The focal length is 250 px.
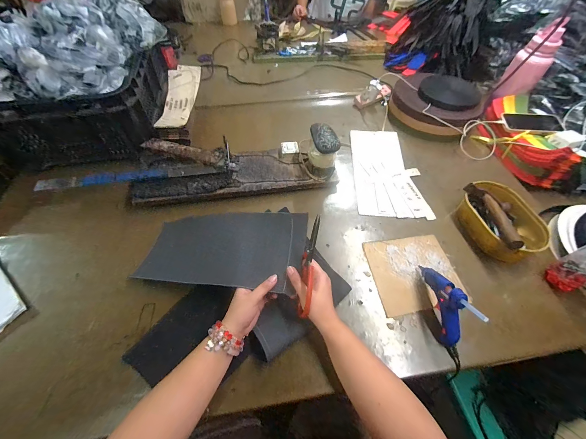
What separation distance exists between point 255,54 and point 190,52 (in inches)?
11.58

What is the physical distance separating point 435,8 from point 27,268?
1415mm

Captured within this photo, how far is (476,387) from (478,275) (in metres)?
0.351

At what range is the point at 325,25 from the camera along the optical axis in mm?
1277

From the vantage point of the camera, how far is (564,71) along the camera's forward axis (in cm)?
72.7

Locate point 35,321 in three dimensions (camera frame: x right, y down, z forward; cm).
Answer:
(-48.2, 19.2, 46.8)

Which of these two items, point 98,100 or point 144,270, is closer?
point 144,270

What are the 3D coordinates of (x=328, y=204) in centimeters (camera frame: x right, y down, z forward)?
(9.0, -3.8, 63.6)

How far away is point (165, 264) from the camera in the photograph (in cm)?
51.4

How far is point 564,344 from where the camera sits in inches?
18.20

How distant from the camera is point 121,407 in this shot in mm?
412

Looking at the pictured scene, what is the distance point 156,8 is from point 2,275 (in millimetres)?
1620

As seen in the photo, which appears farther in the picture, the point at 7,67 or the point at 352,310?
the point at 7,67

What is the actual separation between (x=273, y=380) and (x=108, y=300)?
35.1 cm

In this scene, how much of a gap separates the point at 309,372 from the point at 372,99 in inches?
32.55

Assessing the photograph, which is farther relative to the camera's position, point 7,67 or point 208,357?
point 7,67

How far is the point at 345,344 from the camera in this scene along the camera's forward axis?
1.304ft

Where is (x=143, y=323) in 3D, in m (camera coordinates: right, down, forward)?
(-0.279, 0.195, 0.466)

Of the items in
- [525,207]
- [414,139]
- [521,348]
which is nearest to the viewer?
[521,348]

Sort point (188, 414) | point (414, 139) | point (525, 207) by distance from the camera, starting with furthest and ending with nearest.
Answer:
point (414, 139) → point (525, 207) → point (188, 414)

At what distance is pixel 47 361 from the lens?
0.437 meters

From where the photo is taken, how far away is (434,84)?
0.761 m

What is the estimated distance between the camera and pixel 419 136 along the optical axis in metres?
0.787
